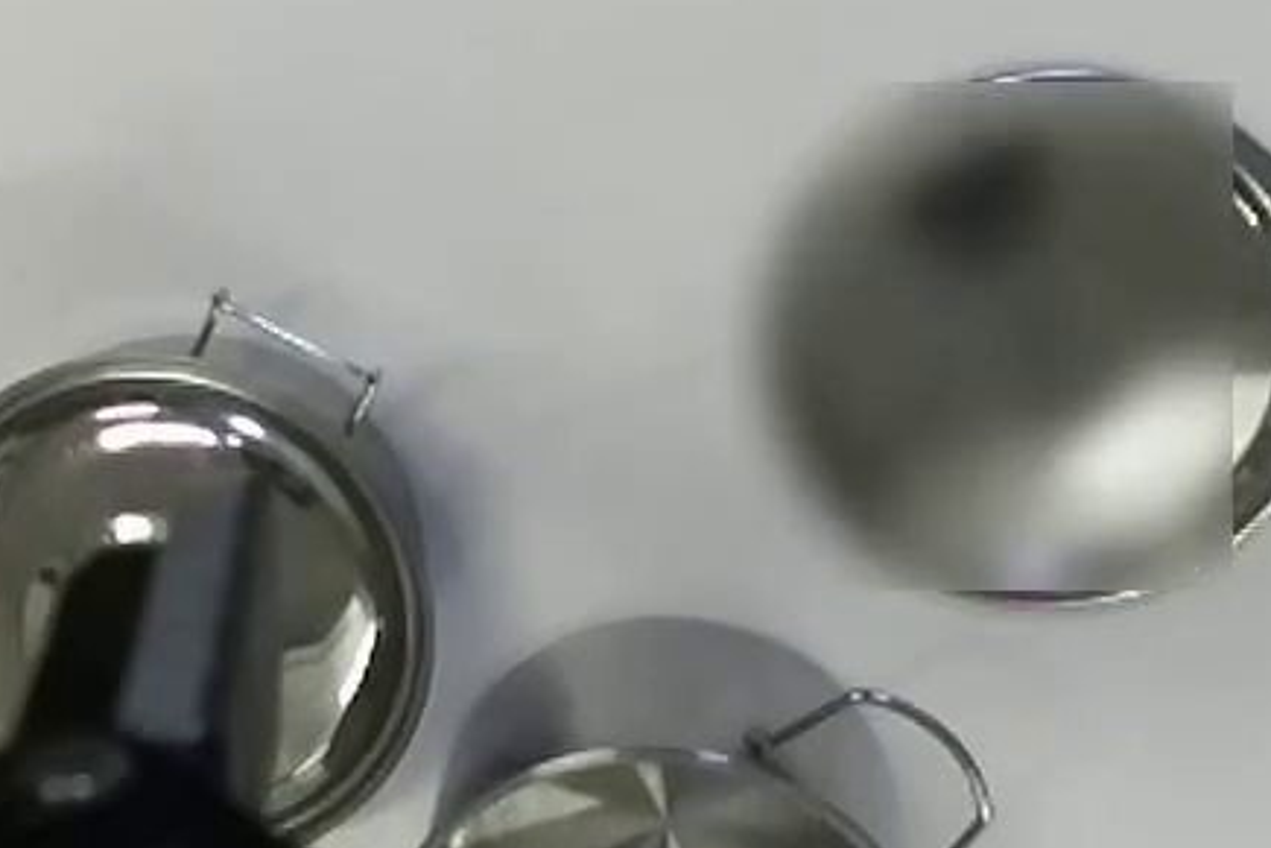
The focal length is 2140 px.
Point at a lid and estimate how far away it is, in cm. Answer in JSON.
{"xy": [1062, 343], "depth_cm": 38.9}
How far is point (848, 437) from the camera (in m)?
0.40
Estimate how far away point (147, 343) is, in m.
0.40
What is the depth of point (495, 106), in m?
0.40
